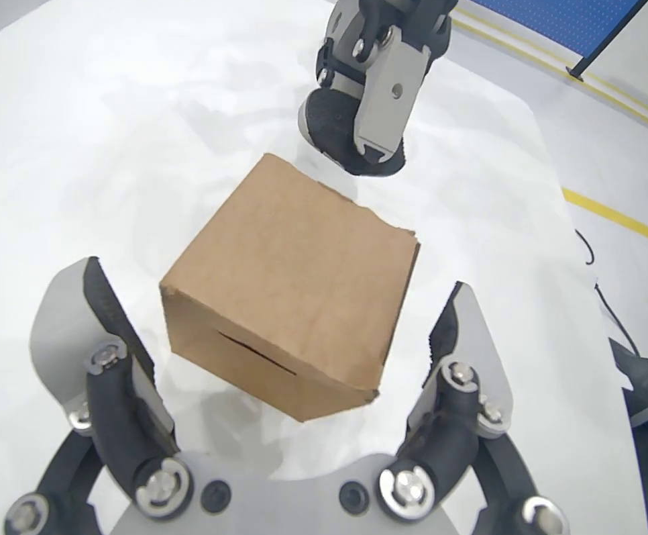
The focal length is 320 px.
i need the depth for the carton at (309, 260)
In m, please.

0.123

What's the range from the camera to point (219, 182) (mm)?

230

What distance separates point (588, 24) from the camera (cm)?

230.1

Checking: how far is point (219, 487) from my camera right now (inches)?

2.2

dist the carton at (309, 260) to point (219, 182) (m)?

0.141

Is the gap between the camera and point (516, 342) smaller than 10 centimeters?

no

